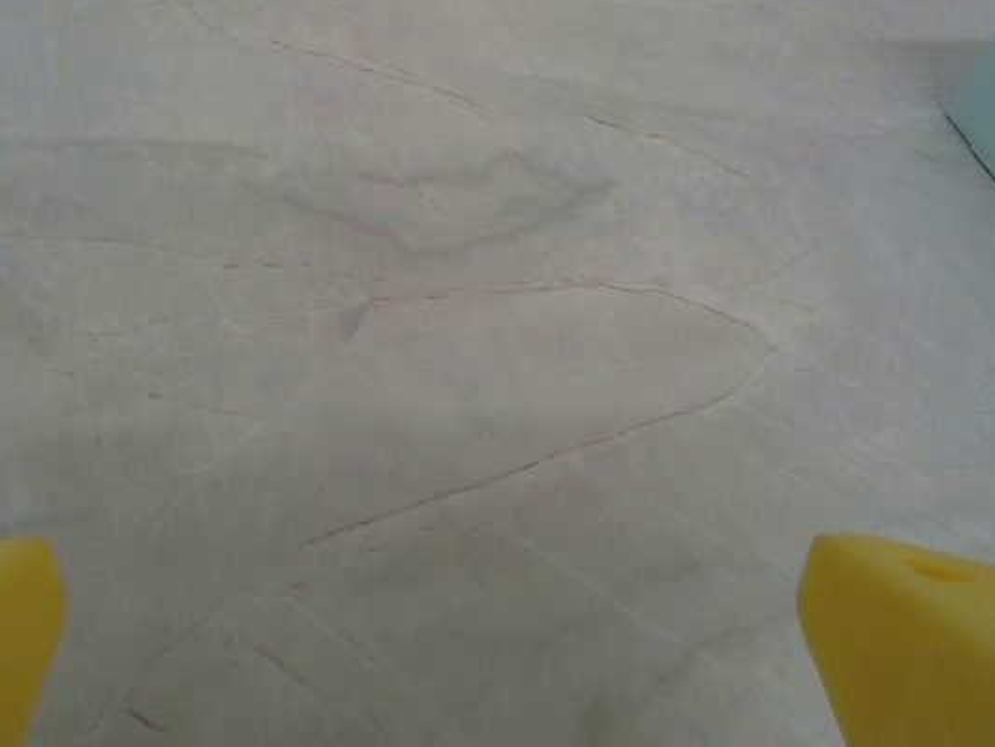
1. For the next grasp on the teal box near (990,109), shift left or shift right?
Right.
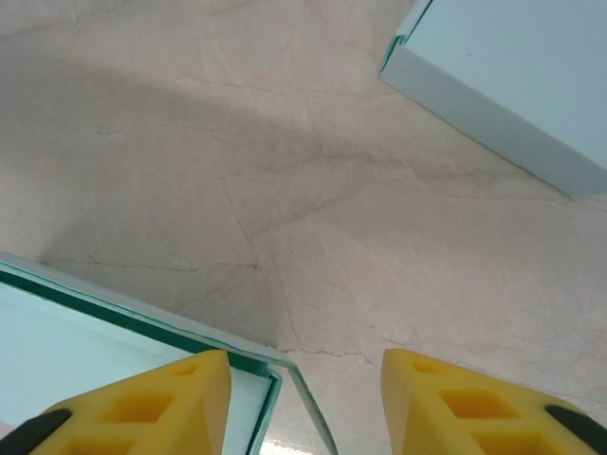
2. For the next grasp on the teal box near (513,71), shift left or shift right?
Right.
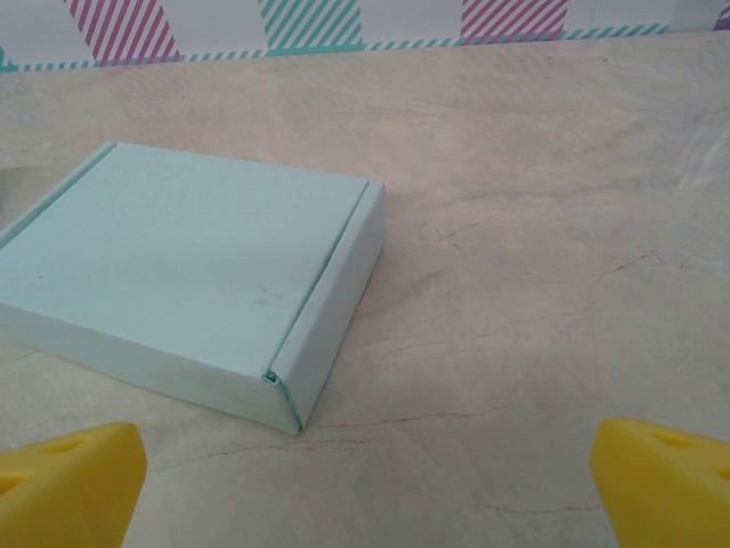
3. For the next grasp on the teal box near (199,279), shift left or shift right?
Left.
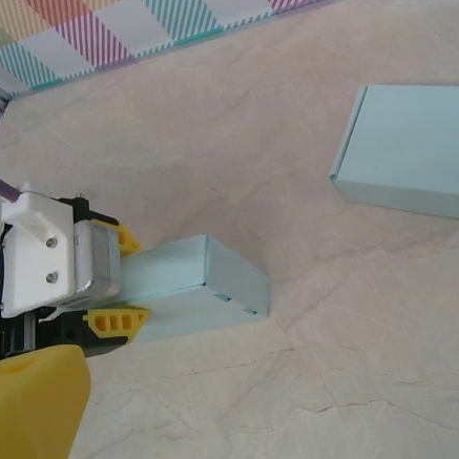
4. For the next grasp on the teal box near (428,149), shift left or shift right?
Right.
